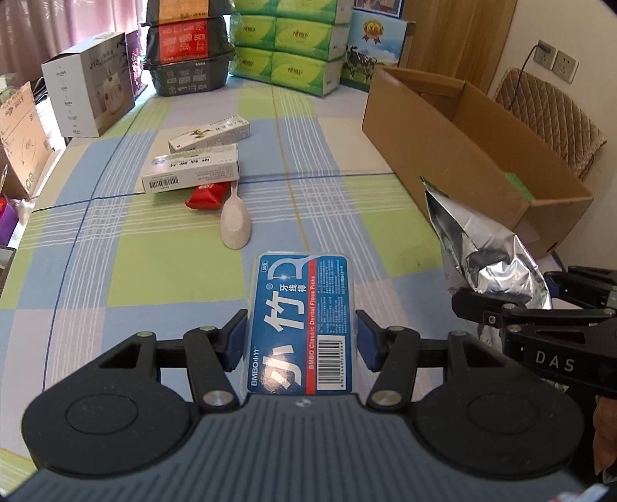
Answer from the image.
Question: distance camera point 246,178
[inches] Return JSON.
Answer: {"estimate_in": 14.4}

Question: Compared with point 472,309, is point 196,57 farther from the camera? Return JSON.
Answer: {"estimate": true}

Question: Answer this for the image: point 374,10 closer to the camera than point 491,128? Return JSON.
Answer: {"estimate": false}

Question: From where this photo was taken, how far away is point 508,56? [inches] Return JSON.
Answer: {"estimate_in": 25.4}

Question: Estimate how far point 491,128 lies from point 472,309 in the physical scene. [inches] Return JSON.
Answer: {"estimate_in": 16.5}

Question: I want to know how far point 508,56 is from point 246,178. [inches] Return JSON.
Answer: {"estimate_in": 39.8}

